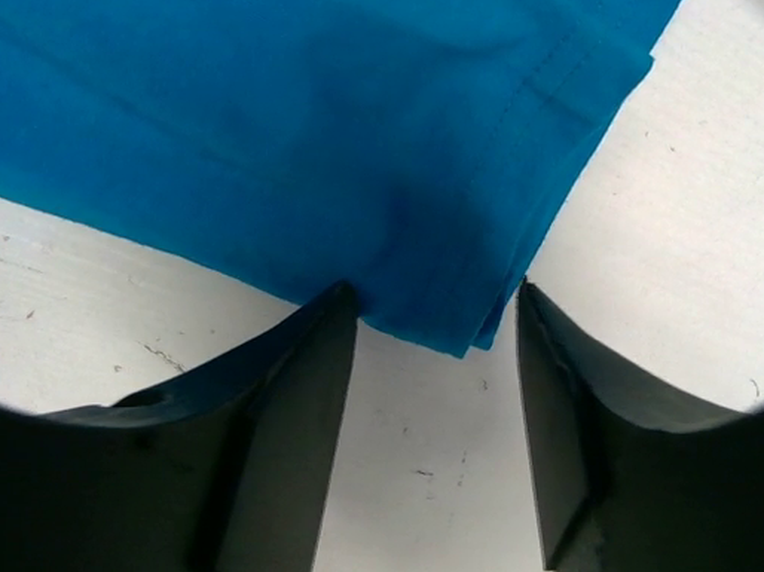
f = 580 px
Are my fingertips within 0.036m of the blue cloth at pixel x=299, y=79? (Y/N)
N
